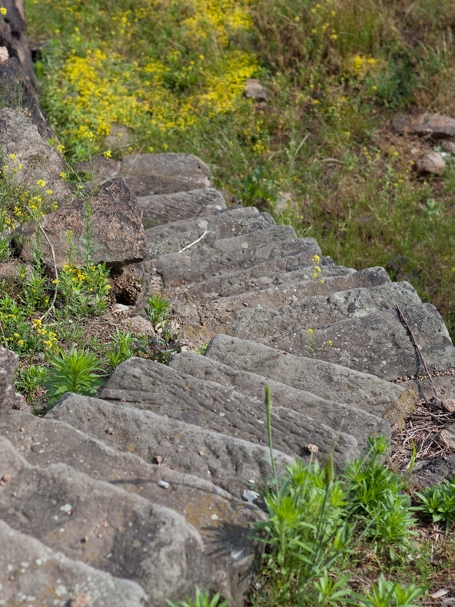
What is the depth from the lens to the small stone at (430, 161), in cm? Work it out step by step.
Opposite edges: (414, 164), (445, 164)
Real span parallel to the image plane ≈ 38.5 cm
Span in the image = 445 − 414 = 31 px
Focal length ≈ 590 px
Depth = focal length × real span ÷ span in the image = 590 × 38.5 ÷ 31 = 732.7 cm
